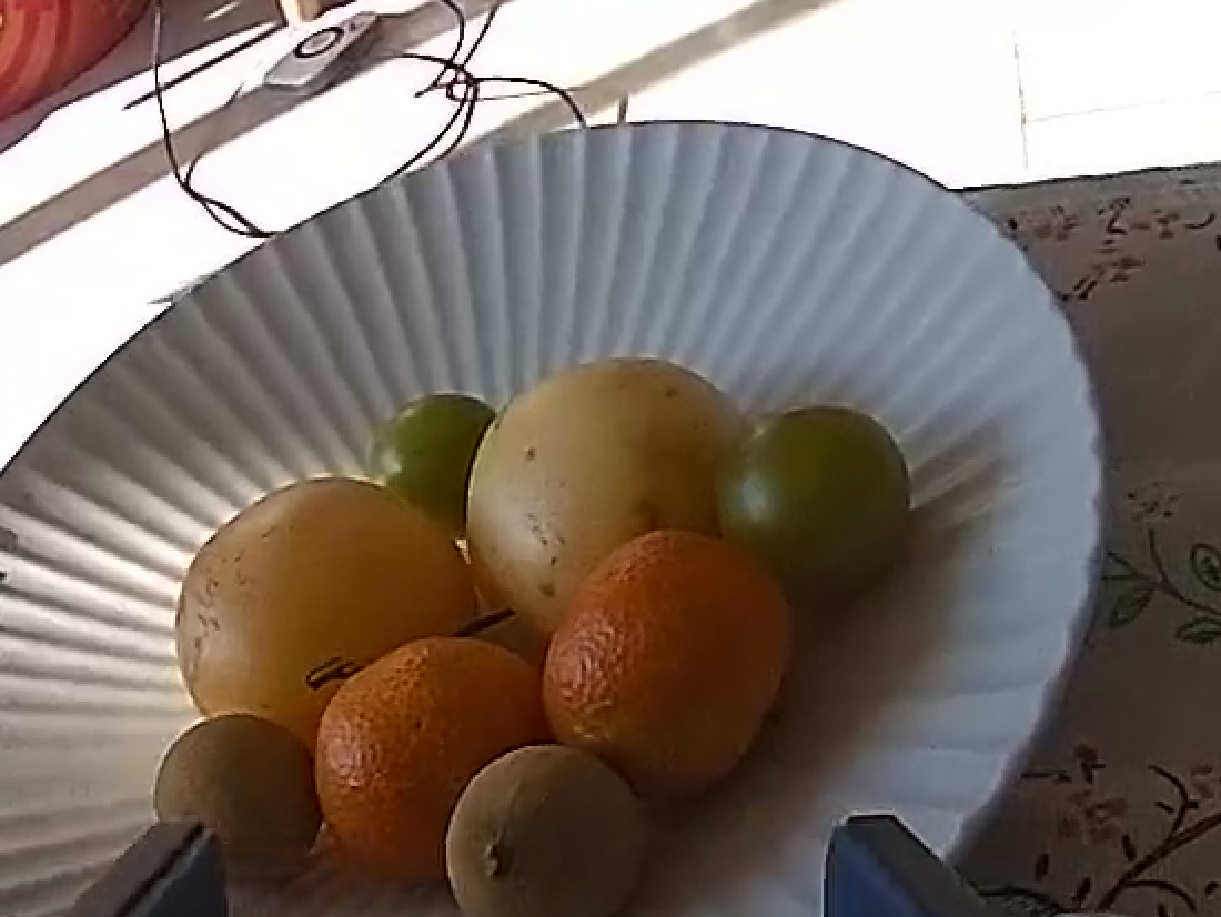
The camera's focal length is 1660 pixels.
**If you set the piled fruit at [469, 660] next to the orange at [667, 660] on a table, which would be smaller?**
The orange.

**Horizontal position check: is the piled fruit at [469, 660] right or left of the orange at [667, 660] in the image?**
Left.

**If you start at the yellow-green round fruit at [593, 458] and move toward the orange at [667, 660] in the picture, do you go down or up?**
Down.

**Which side is the yellow-green round fruit at [593, 458] on compared to the white ribbed plate at [789, 269] in the image, right or left?**
Left.

**In the image, is the white ribbed plate at [789, 269] down or up with respect to the yellow-green round fruit at [593, 458]?**
Up.

**To drag the yellow-green round fruit at [593, 458] across to the piled fruit at [469, 660], does it go up or down in the image?**
Down.

